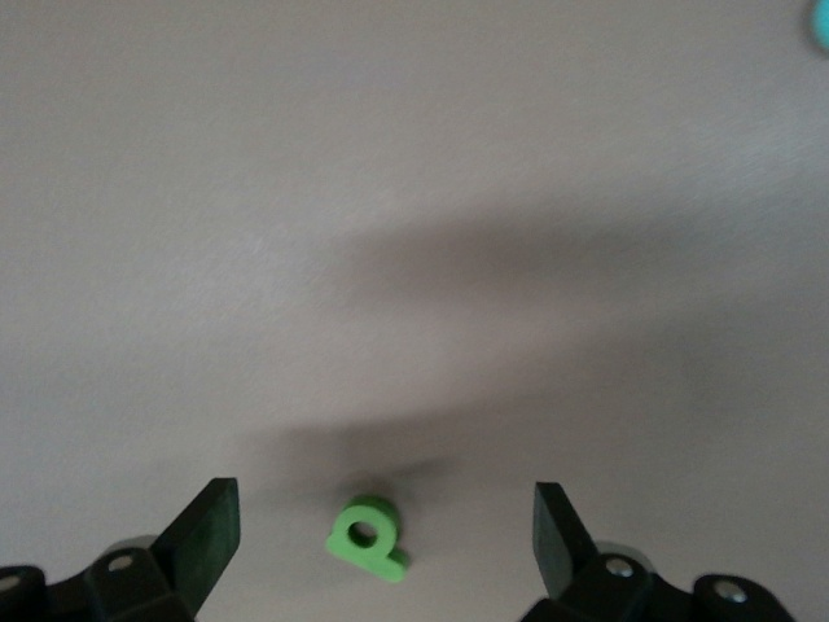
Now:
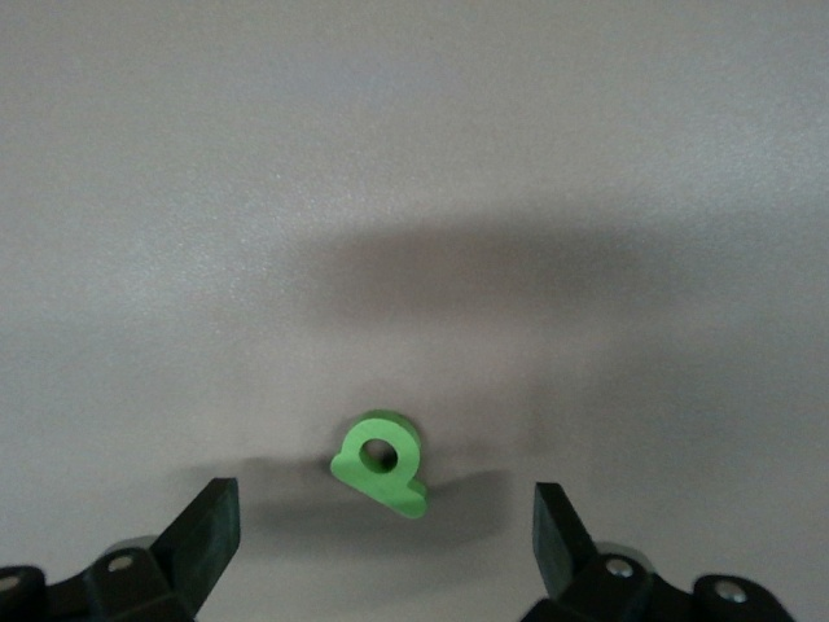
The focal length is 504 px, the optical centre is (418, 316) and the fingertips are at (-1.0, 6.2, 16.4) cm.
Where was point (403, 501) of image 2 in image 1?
[384, 569]
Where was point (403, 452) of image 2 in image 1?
[382, 530]
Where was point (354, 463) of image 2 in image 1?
[342, 541]
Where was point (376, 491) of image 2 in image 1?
[361, 561]
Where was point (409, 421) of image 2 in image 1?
[388, 503]
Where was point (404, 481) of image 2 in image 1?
[385, 553]
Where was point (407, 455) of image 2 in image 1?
[386, 532]
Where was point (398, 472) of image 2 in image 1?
[379, 546]
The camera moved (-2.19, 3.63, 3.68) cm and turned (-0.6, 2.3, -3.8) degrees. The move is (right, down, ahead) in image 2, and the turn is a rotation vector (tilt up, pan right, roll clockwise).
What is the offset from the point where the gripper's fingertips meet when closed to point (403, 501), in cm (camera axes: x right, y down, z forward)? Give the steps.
Same point in image 1: (384, 569)
Lens distortion: small
Without the rotation = (384, 569) rotated by (0.6, -2.3, 3.8) degrees = (347, 560)
Disparity in y = 560 − 501 = 59 px
Pixels from centre = 560 − 316 = 244 px
Depth = (focal length × move down − pixels from centre × move ahead) ÷ disparity = (504 × 3.63 − 244 × 3.68) ÷ 59 = (1829.52 − 897.92) ÷ 59 = 931.6 ÷ 59 = 15.8 cm
Right of the camera = (x − centre x) × depth ÷ focal length = (403 − 418) × 15.8 ÷ 504 = -0.5 cm
Down from the camera = (y − centre y) × depth ÷ focal length = (501 − 316) × 15.8 ÷ 504 = 5.8 cm
Offset = (right, down, depth) − fingertips = (-0.5, 5.8, 15.8) − (-1.0, 6.2, 16.4) = (0.5, -0.4, -0.6) cm
Between the fingers? yes
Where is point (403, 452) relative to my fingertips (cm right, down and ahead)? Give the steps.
Same point in image 1: (382, 530)
Lens distortion: small
Without the rotation = (382, 530) rotated by (0.6, -2.3, 3.8) degrees = (348, 521)
Disparity in y = 521 − 452 = 69 px
Pixels from centre = 521 − 316 = 205 px
Depth = (focal length × move down − pixels from centre × move ahead) ÷ disparity = (504 × 3.63 − 205 × 3.68) ÷ 69 = (1829.52 − 754.4) ÷ 69 = 1075.12 ÷ 69 = 15.6 cm
Right of the camera = (x − centre x) × depth ÷ focal length = (403 − 418) × 15.6 ÷ 504 = -0.5 cm
Down from the camera = (y − centre y) × depth ÷ focal length = (452 − 316) × 15.6 ÷ 504 = 4.2 cm
Offset = (right, down, depth) − fingertips = (-0.5, 4.2, 15.6) − (-1.0, 6.2, 16.4) = (0.5, -2.0, -0.8) cm
Between the fingers? no
